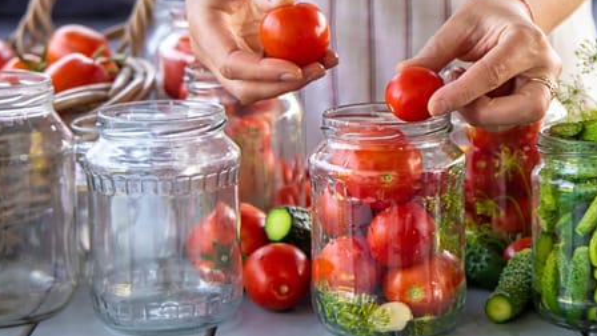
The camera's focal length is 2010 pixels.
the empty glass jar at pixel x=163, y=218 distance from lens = 1.42 meters
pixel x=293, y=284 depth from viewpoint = 1.42 meters
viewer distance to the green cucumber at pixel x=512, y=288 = 1.41 meters
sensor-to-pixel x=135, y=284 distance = 1.42 meters
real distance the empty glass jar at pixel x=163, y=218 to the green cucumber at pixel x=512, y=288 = 0.25 meters
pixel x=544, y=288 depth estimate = 1.39 meters
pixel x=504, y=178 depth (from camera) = 1.49 meters
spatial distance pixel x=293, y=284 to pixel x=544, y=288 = 0.18 meters
